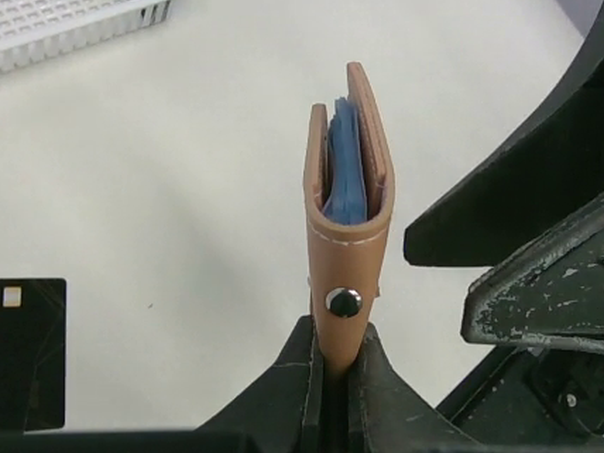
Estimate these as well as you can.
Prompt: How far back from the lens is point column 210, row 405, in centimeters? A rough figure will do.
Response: In this image, the depth of point column 210, row 405 is roughly 33 cm.

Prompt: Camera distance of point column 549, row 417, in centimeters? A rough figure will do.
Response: Point column 549, row 417 lies at roughly 41 cm from the camera.

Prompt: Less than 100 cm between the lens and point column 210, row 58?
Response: Yes

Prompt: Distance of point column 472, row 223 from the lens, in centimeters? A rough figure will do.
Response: Point column 472, row 223 sits 18 cm from the camera.

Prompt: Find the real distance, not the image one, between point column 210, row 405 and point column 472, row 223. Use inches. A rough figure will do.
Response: The distance from point column 210, row 405 to point column 472, row 223 is 8 in.

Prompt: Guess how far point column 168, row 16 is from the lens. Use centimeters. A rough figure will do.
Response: The distance from the camera to point column 168, row 16 is 41 cm.

